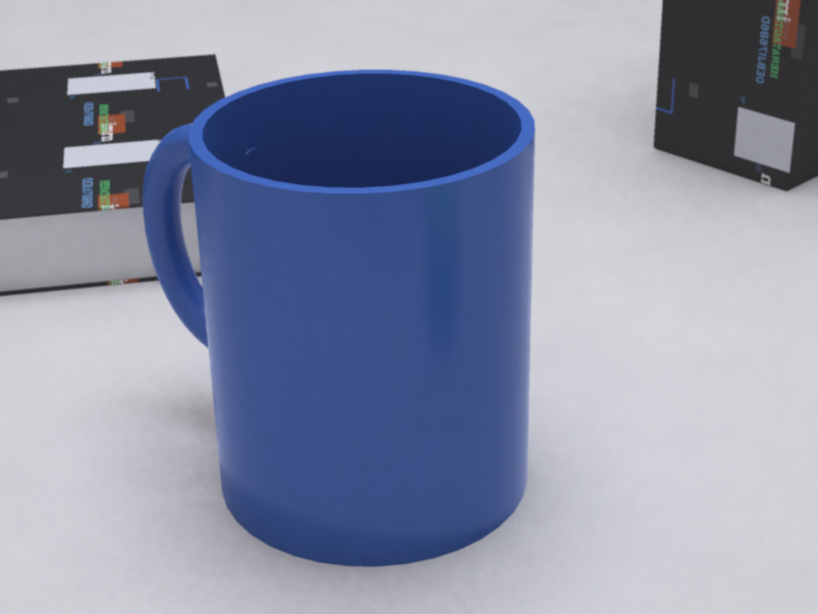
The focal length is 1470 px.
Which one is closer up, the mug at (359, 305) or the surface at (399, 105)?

the mug at (359, 305)

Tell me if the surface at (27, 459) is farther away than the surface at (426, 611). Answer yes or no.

yes

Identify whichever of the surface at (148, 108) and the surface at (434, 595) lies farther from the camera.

the surface at (148, 108)

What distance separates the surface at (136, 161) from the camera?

49.0 centimetres

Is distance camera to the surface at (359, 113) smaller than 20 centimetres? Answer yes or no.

no

